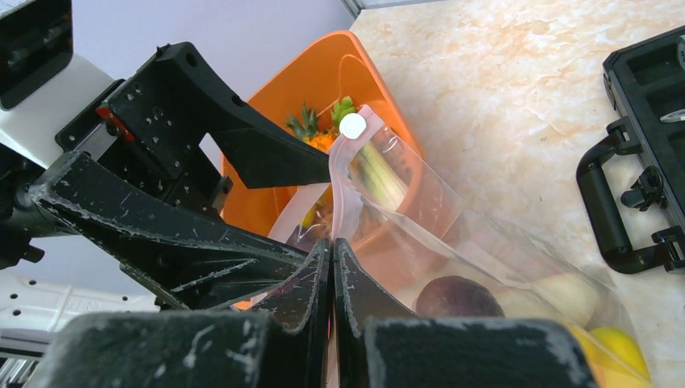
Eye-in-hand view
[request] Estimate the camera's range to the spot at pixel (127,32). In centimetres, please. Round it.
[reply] 63 cm
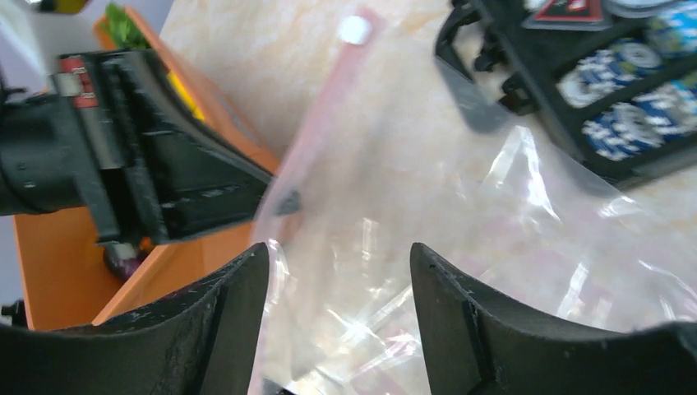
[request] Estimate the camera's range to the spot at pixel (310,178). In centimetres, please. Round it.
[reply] 45 cm
